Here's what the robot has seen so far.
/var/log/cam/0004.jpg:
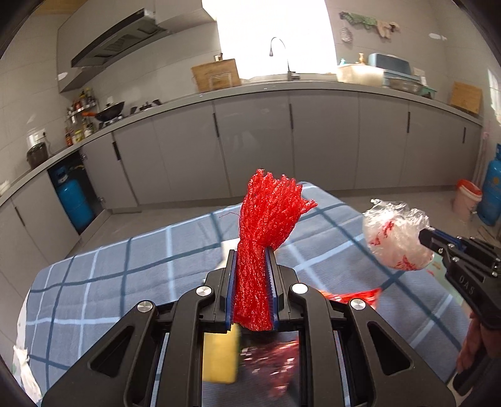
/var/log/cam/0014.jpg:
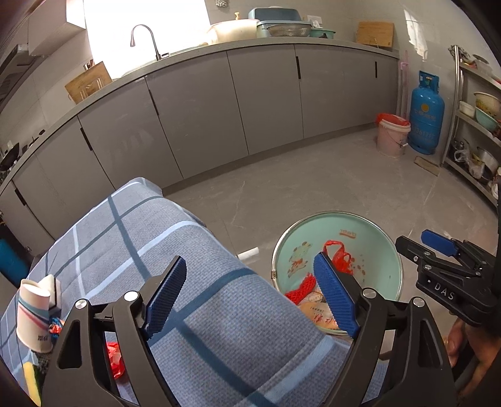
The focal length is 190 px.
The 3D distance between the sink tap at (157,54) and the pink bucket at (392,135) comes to 65.9 inches.
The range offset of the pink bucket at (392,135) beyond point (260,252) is 7.2 inches.
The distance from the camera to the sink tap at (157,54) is 35.6 inches.
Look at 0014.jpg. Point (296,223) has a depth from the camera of 12.6 inches.
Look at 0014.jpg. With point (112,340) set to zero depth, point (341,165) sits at 37.7 inches.
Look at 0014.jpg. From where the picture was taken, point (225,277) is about 6.8 inches away.
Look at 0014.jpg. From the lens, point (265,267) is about 27.9 inches away.
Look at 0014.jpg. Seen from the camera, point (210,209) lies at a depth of 39.6 inches.
